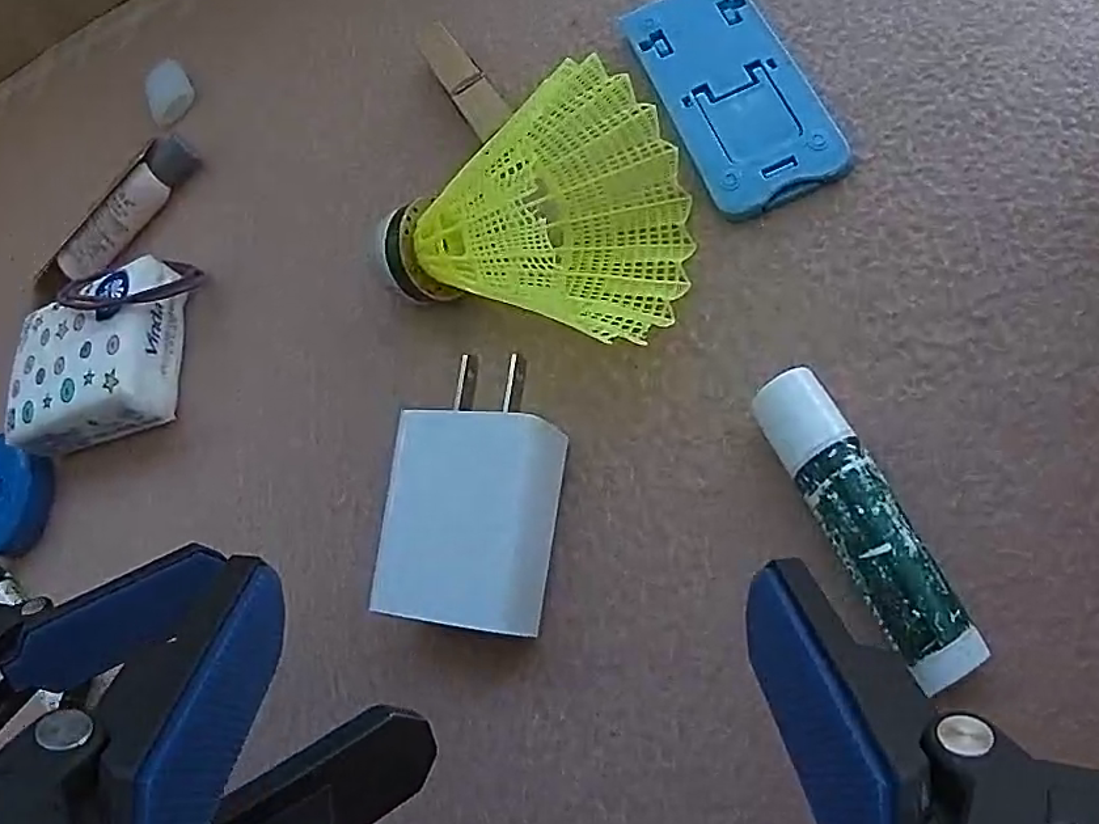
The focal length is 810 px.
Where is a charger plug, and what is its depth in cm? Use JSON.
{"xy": [474, 480], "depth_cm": 16.6}
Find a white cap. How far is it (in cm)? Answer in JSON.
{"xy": [802, 421], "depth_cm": 14.8}
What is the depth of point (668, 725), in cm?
15.1
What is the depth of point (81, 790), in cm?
6.5
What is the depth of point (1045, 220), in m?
0.151
